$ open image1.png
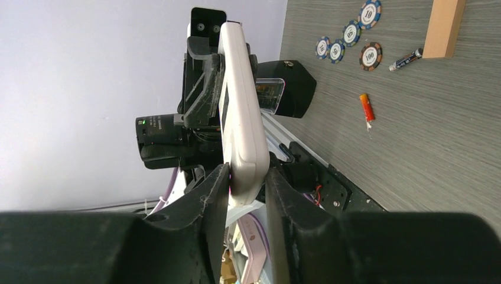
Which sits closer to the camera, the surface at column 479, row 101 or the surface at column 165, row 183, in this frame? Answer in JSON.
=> {"result": "surface at column 479, row 101"}
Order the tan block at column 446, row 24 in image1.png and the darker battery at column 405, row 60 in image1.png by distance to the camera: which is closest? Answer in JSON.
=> {"result": "tan block"}
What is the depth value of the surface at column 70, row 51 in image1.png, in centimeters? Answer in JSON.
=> {"result_cm": 53.8}
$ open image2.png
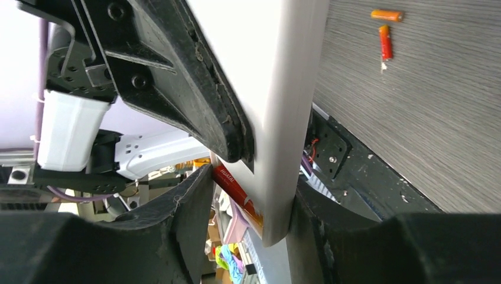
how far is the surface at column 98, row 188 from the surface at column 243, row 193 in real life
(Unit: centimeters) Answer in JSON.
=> {"result_cm": 35.3}
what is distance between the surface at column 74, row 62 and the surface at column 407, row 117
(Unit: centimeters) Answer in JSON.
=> {"result_cm": 32.9}
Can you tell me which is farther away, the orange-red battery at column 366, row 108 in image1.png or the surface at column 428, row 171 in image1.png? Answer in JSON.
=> {"result": "orange-red battery at column 366, row 108 in image1.png"}
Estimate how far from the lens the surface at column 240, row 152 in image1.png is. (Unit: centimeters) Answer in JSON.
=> {"result_cm": 13.1}
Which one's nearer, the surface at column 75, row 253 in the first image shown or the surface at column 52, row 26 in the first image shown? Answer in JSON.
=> {"result": "surface at column 75, row 253 in the first image shown"}
